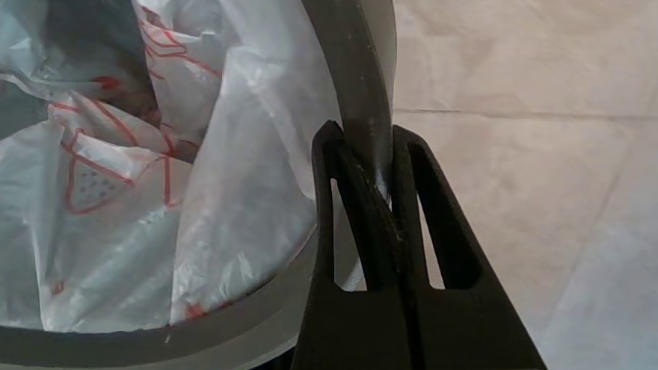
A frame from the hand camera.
The spot at pixel column 34, row 299 — depth? Answer in centimetres. 20.6 centimeters.
Compare the spot at pixel column 100, row 320 with the spot at pixel column 452, row 68: which one is closer to the camera? The spot at pixel column 100, row 320.
Compare the depth of the spot at pixel column 333, row 151 and the spot at pixel column 214, row 287. Which is farther? The spot at pixel column 214, row 287.
The spot at pixel column 434, row 114 — depth? Answer in centimetres. 45.6 centimeters.
How far into the scene is the spot at pixel column 470, row 111, counting from the camera? Answer in centimetres. 45.4 centimeters.
